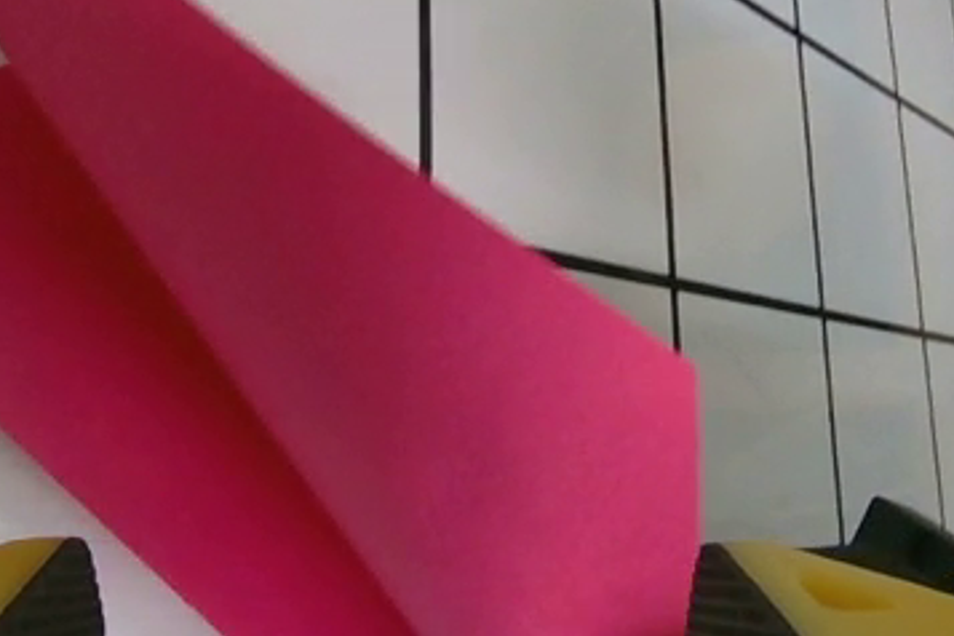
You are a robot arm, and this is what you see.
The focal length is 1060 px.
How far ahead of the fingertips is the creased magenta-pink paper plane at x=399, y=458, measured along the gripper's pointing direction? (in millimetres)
27

